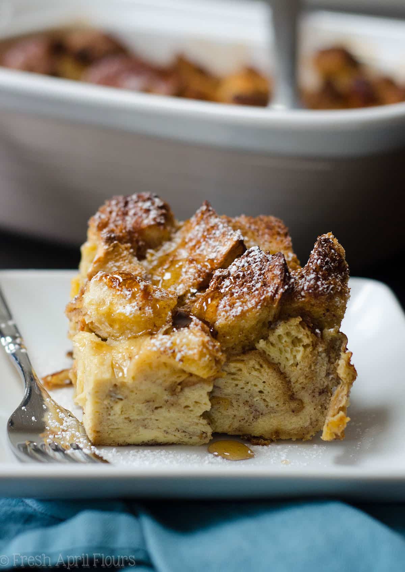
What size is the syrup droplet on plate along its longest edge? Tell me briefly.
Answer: 1.3 cm or so.
